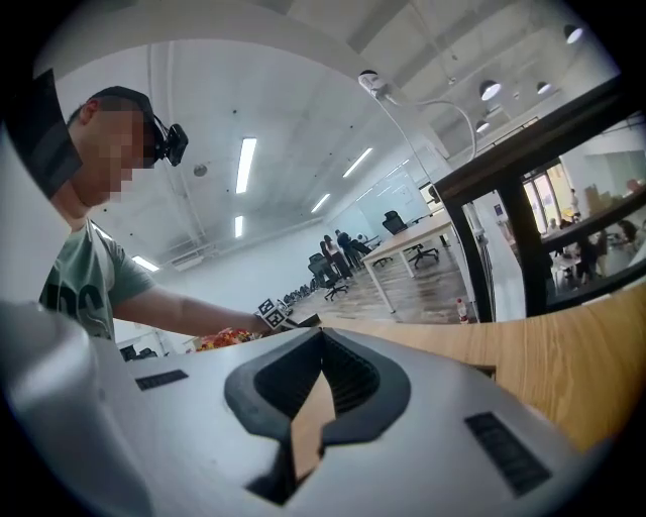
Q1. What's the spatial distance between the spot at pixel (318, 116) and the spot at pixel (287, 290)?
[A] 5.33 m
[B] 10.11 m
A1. [A] 5.33 m

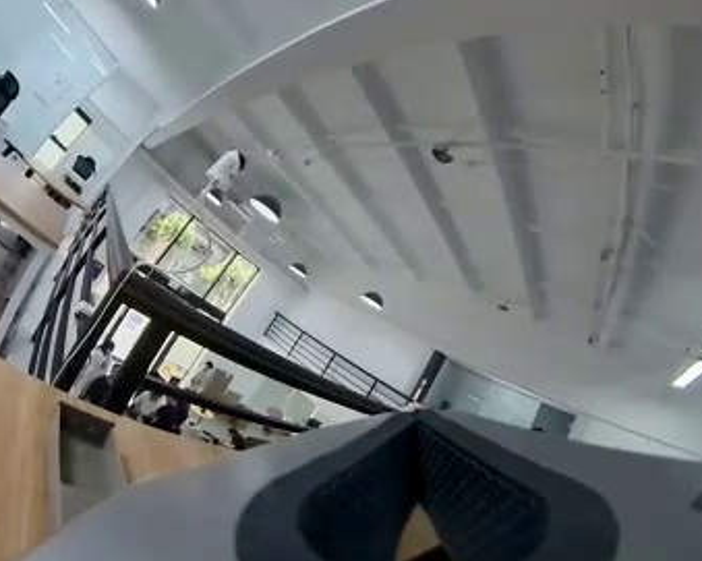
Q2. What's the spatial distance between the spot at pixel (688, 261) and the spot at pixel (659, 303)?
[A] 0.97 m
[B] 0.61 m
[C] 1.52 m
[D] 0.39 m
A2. [A] 0.97 m

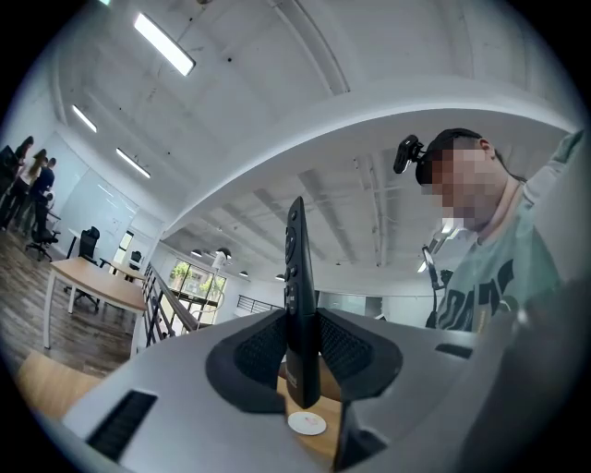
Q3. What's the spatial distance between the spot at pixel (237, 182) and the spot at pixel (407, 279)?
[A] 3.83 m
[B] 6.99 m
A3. [B] 6.99 m

